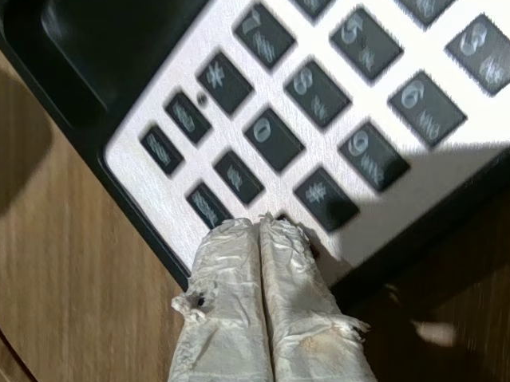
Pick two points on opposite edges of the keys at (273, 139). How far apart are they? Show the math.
Actual size: about 1.4 cm
Edges: (256, 120), (291, 160)
Size in the image = sqrt((291 - 256)^2 + (160 - 120)^2) = 53 px
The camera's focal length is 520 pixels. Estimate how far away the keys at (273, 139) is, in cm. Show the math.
Distance = focal length * actual size / size in the image = 520 * 1.4 / 53 = 13.7 cm
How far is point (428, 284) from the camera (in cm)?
15.7
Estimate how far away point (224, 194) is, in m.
0.14
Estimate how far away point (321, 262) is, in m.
0.13
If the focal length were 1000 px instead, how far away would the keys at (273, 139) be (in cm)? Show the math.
Distance = focal length * actual size / size in the image = 1000 * 1.4 / 53 = 26.4 cm
